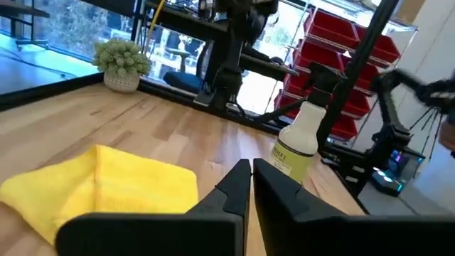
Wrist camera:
Which side of the spray bottle are the gripper jaws on in the image, right or left?
left
In the photo, does the spray bottle lie right or left of the cloth near 108,181?
right
Would the gripper's fingertips be past the spray bottle after a 10 centimeters push forward?
no
Hey, if I want the gripper to line up with the cloth near 108,181, should it head down or up in the picture?
down
Can you tell me whether moving the gripper 40 centimeters forward would bring its fingertips beyond the cloth near 108,181?
yes
